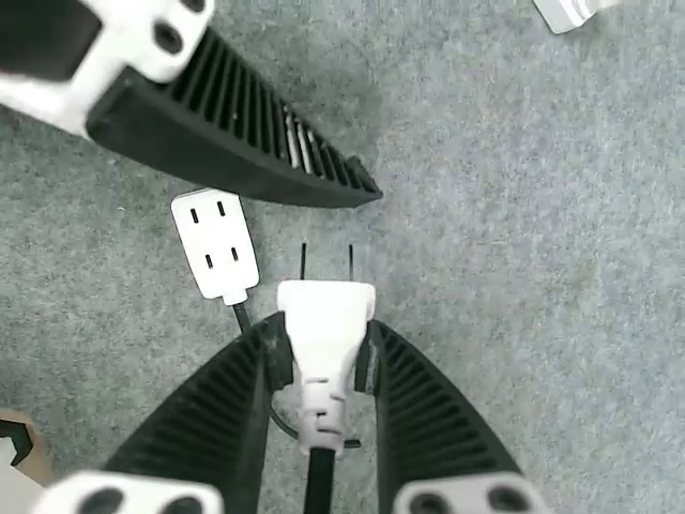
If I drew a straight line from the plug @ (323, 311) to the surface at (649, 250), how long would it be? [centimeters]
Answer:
Roughly 29.5 cm
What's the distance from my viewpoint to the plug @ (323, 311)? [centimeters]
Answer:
Roughly 11.5 cm
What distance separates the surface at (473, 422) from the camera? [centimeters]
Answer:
Roughly 8.8 cm
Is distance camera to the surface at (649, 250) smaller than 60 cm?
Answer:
Yes
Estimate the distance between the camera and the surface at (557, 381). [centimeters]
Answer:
Roughly 32.5 cm
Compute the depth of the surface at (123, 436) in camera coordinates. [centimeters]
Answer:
Roughly 24.5 cm
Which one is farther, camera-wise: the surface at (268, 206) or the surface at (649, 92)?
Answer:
The surface at (649, 92)
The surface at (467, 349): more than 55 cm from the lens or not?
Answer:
No
